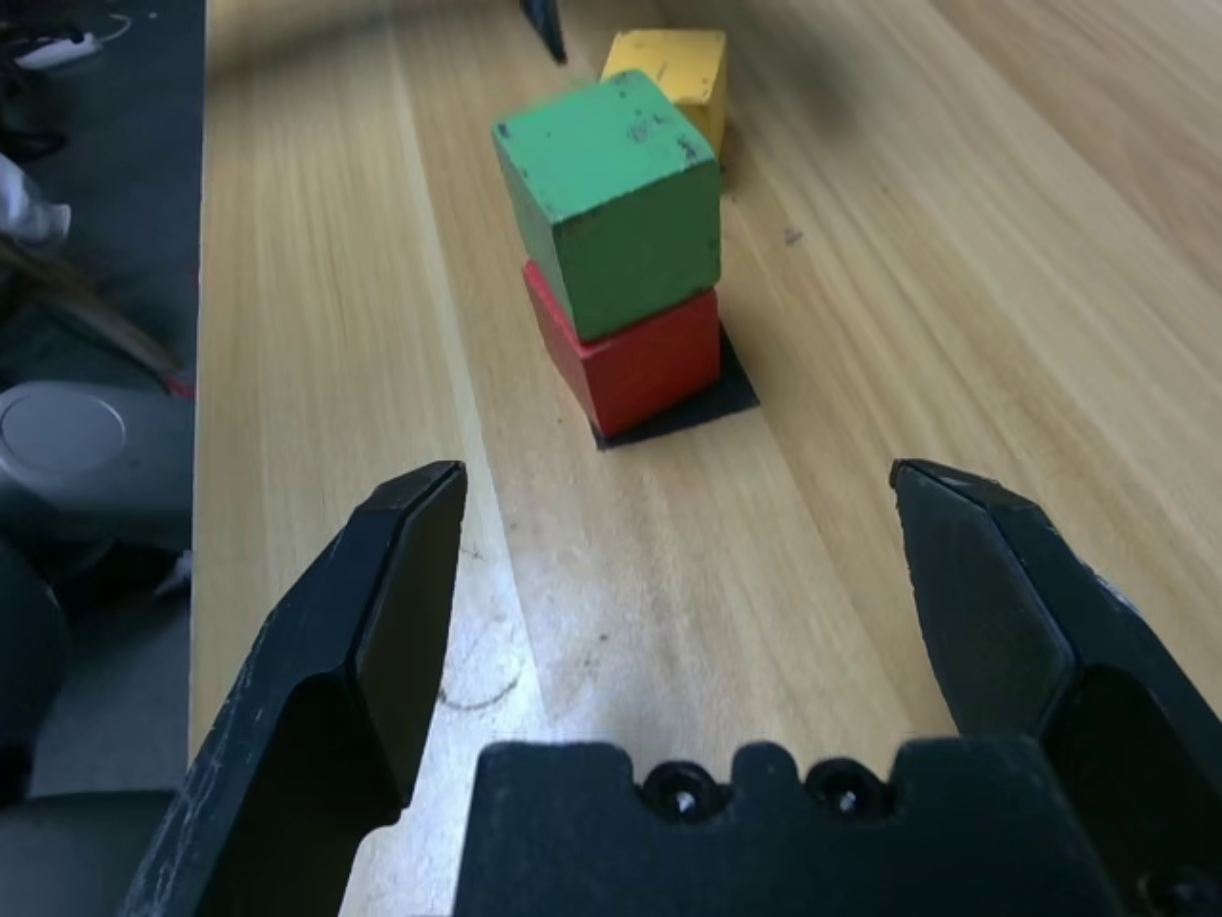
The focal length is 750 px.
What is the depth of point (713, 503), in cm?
20.3
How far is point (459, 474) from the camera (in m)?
0.121
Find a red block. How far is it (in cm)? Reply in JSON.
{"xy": [638, 371], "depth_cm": 19.9}
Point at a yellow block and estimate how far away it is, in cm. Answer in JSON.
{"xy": [684, 62], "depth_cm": 24.4}
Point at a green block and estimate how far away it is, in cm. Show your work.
Position in the image: (613, 180)
Edges: (572, 92), (665, 306)
Span in the image = √((665 − 572)² + (306 − 92)²) = 233 px
Real span ≈ 5.4 cm
Depth = focal length × real span / span in the image = 750 × 5.4 / 233 = 17.4 cm
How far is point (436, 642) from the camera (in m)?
0.108
